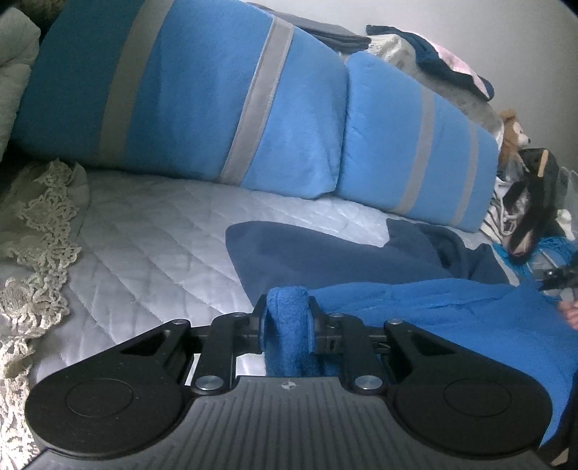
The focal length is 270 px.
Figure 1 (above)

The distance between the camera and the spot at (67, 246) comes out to 7.9 inches.
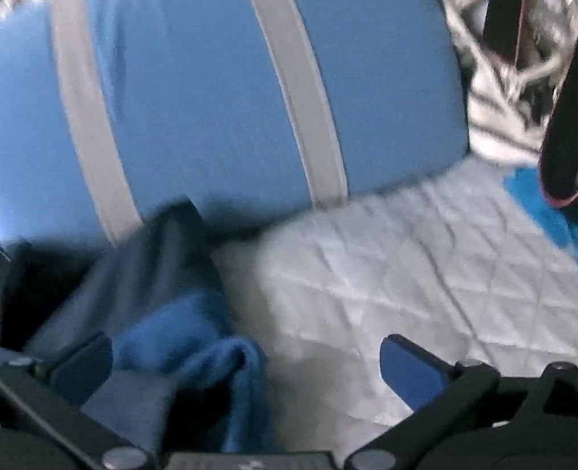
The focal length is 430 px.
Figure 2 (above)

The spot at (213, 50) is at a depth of 15.1 inches.
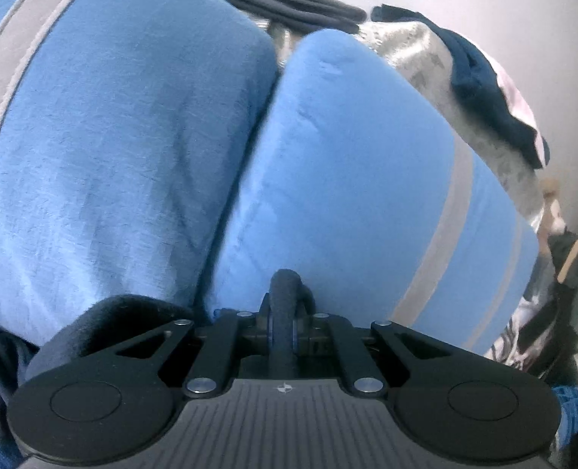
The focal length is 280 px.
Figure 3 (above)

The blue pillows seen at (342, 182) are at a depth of 8.2 inches.
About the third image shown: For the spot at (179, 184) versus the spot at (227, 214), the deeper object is the spot at (227, 214).
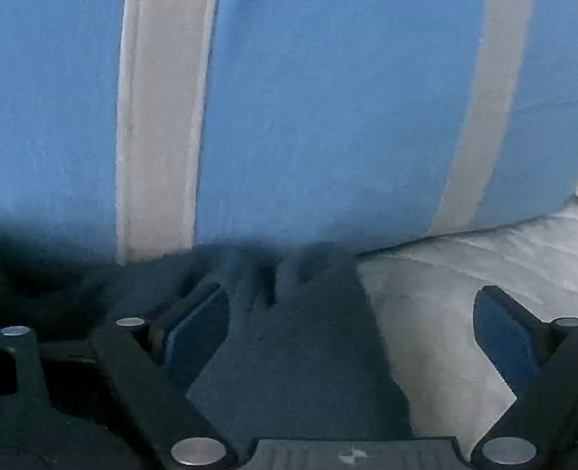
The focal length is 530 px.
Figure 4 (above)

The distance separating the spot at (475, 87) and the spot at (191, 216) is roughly 8.4 inches.
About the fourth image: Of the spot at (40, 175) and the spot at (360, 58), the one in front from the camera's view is the spot at (40, 175).
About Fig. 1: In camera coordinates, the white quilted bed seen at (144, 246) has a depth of 10.0 inches.
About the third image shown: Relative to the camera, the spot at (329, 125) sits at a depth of 7.8 inches.
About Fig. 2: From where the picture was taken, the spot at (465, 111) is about 17.5 inches away.
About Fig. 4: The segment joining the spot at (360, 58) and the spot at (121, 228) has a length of 6.6 inches.
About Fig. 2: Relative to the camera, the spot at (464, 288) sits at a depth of 12.7 inches.
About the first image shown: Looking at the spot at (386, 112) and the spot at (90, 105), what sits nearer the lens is the spot at (90, 105).
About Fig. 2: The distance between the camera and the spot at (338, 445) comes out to 9.4 inches.
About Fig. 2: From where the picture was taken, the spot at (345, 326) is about 12.5 inches away.
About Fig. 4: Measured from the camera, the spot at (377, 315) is 12.6 inches away.
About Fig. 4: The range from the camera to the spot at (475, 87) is 13.6 inches.
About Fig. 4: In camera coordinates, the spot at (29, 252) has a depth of 10.3 inches.
